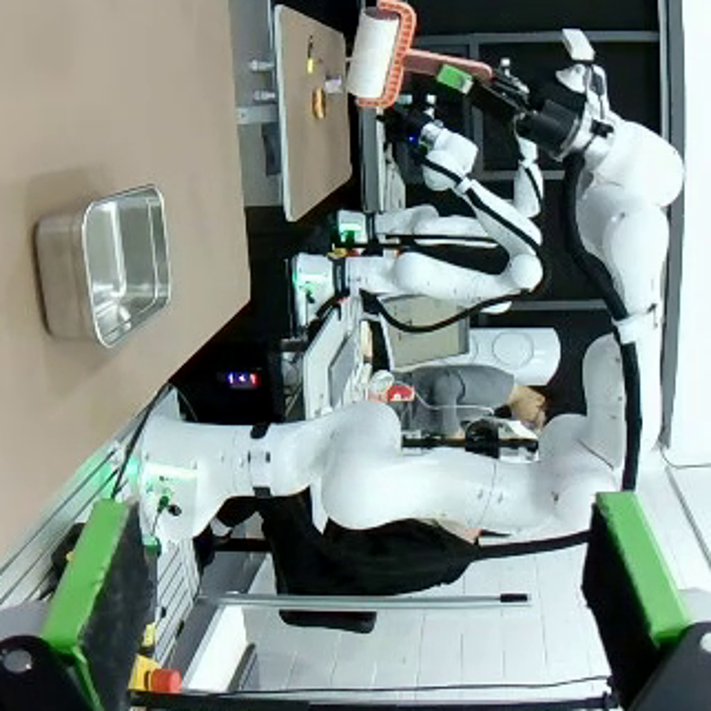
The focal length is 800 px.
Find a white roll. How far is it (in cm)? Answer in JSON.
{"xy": [375, 40], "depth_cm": 90.0}
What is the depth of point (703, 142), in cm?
387.9
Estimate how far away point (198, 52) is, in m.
1.08
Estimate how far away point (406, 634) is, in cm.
297.2
